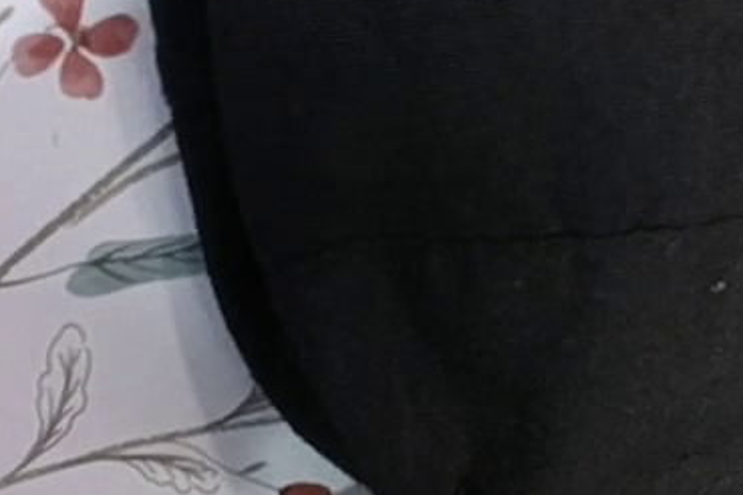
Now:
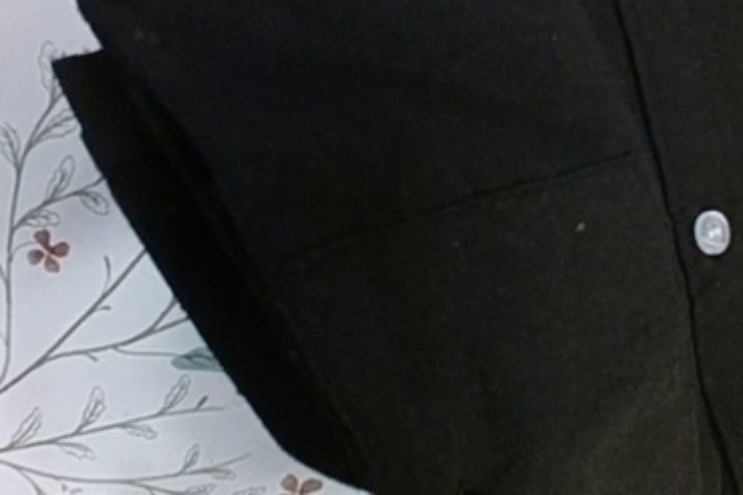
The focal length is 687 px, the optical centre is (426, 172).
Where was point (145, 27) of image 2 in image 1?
moved
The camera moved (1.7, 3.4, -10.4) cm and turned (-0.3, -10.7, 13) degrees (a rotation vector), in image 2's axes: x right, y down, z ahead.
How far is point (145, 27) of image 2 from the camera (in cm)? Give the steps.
In image 1: it moved, so can't triangulate
Depth by eye ≈ 12.3 cm
